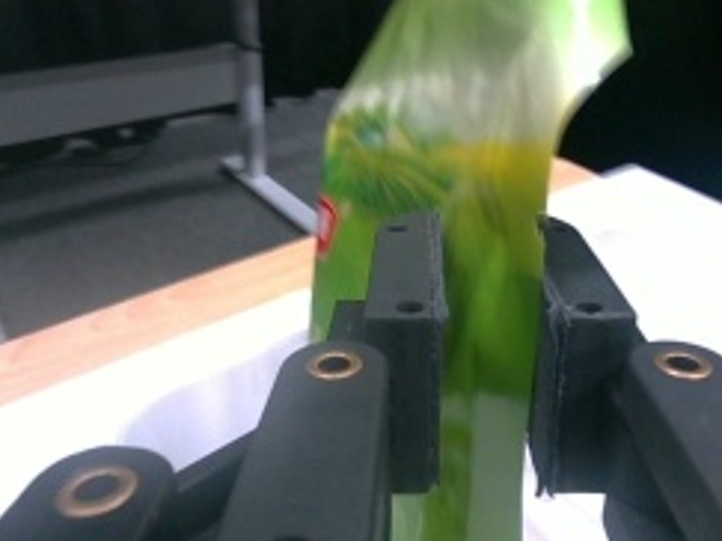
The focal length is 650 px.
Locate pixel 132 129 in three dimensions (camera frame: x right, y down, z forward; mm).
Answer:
(-704, -437, 2094)

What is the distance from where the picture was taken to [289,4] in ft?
7.273

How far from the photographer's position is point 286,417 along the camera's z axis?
67mm

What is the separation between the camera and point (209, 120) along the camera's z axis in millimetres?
2344

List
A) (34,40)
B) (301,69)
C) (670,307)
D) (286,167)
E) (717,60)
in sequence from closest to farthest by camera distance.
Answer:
(670,307), (717,60), (34,40), (286,167), (301,69)

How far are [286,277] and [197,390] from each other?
124 mm

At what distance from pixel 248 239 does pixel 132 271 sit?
291 millimetres

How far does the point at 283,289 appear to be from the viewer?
0.408m

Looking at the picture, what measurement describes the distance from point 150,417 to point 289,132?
6.798ft

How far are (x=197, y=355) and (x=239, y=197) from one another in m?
1.595

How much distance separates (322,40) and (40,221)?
1.173m

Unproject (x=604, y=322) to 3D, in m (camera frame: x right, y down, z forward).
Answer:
(0.031, 0.007, 0.079)

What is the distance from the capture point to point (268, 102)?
7.797ft

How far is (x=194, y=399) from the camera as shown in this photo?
306 millimetres

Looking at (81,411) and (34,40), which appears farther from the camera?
(34,40)

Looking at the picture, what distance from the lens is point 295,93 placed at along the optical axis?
2.418m

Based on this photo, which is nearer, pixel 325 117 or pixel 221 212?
pixel 221 212

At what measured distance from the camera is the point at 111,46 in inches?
74.01

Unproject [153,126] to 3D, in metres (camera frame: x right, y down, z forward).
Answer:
(-0.666, -0.466, 2.177)

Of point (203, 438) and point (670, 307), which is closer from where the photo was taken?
point (203, 438)

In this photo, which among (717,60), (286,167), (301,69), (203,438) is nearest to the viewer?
(203,438)

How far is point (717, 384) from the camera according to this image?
2.67 inches

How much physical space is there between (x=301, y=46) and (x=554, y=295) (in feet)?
7.841
